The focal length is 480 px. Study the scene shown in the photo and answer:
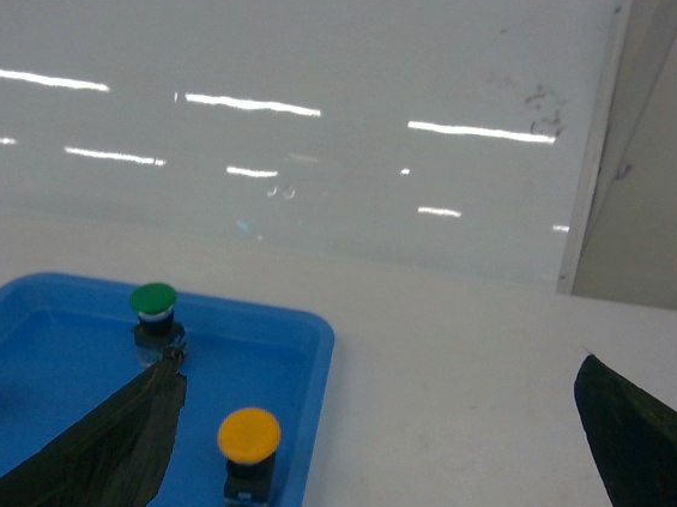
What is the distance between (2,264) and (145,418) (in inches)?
22.80

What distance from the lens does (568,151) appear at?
0.59 meters

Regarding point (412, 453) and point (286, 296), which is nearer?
point (412, 453)

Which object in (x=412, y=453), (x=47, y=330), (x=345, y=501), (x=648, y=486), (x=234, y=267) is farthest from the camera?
(x=234, y=267)

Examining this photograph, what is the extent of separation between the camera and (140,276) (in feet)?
1.78

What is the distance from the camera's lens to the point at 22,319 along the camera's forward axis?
0.46 m

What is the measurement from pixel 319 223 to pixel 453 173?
0.18 m

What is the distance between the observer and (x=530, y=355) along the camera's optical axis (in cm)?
49.1

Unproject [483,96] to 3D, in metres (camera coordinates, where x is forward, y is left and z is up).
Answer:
(0.585, -0.176, 0.191)

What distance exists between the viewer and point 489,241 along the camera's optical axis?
24.06 inches

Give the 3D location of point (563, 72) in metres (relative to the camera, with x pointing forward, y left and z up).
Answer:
(0.577, -0.270, 0.217)

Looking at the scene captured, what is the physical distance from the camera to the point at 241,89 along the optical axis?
0.60m

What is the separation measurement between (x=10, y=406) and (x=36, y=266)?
211 mm

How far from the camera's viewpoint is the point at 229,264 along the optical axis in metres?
0.58

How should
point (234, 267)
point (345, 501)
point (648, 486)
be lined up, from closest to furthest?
point (648, 486) → point (345, 501) → point (234, 267)

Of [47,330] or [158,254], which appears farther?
[158,254]

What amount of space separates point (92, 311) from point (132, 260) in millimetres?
104

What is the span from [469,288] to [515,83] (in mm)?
254

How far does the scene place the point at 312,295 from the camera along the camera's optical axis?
0.54 metres

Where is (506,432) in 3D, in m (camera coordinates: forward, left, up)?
(0.409, -0.144, -0.154)

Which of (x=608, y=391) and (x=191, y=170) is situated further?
(x=191, y=170)

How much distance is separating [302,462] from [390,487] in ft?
0.25

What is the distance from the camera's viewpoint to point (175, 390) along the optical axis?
94 millimetres
